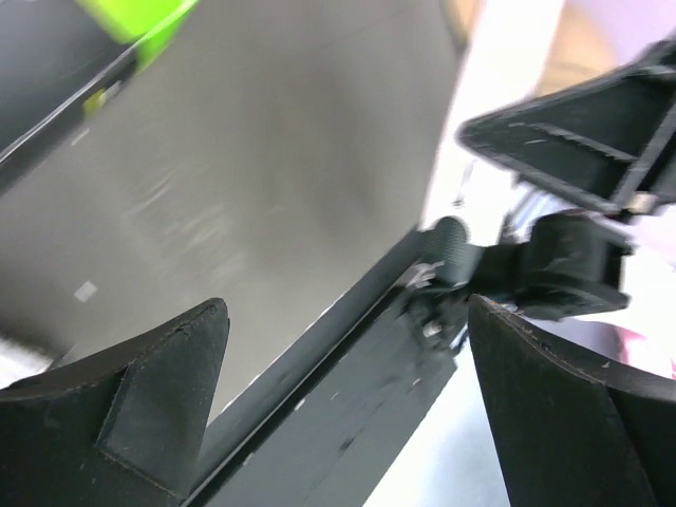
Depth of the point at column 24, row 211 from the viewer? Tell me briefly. 22.2 cm from the camera.
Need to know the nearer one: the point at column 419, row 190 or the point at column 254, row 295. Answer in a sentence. The point at column 254, row 295 sits closer.
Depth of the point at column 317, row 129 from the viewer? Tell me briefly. Roughly 34.2 cm.
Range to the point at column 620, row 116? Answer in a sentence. The point at column 620, row 116 sits about 18.9 cm away.
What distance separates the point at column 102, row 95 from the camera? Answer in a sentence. It's about 22.0 cm away.
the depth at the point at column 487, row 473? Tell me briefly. Somewhere near 46.1 cm.
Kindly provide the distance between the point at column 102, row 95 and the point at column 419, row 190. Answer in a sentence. The distance is about 28.6 cm.
